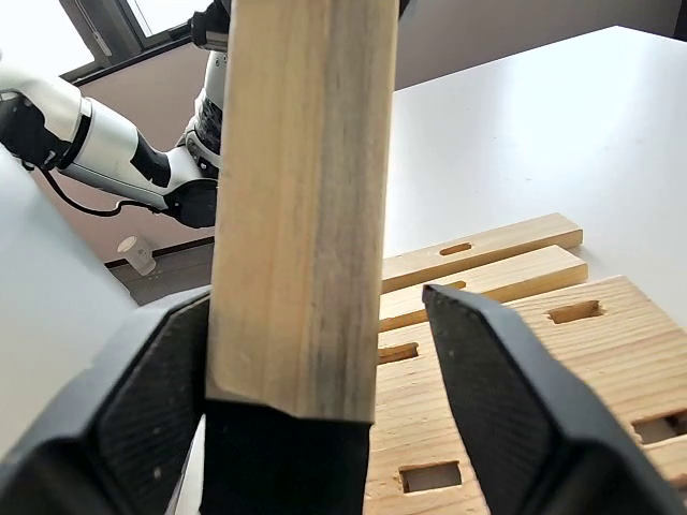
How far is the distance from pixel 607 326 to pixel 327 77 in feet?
0.821

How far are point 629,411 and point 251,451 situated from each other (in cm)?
22.1

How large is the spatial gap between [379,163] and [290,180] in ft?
0.080

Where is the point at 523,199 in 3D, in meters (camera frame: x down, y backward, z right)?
(-0.087, -0.371, 0.212)

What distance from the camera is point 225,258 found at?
0.085 m

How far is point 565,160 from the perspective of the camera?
39.8 centimetres

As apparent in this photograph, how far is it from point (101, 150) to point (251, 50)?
1.136ft

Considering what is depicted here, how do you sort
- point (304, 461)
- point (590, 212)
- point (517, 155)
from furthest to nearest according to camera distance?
point (517, 155) → point (590, 212) → point (304, 461)

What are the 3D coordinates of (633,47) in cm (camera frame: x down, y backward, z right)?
(-40.3, -56.1, 52.4)

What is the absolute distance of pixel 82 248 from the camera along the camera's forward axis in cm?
27.6

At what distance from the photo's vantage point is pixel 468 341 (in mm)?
78

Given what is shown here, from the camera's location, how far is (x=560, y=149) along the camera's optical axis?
415 mm

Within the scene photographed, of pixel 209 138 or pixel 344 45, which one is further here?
pixel 209 138

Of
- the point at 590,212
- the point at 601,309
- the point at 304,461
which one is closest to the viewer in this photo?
the point at 304,461

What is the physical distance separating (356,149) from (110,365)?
7.1cm

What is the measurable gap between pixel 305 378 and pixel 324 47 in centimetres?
8.1

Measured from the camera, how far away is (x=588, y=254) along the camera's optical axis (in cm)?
29.6

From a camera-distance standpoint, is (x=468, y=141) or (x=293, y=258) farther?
(x=468, y=141)

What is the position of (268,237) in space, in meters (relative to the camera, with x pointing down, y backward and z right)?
(-0.010, -0.083, -0.017)

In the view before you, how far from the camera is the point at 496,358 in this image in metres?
0.066

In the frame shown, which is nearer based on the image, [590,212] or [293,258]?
[293,258]

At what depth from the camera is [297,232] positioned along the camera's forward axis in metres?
0.082

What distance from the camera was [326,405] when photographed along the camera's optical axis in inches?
2.98
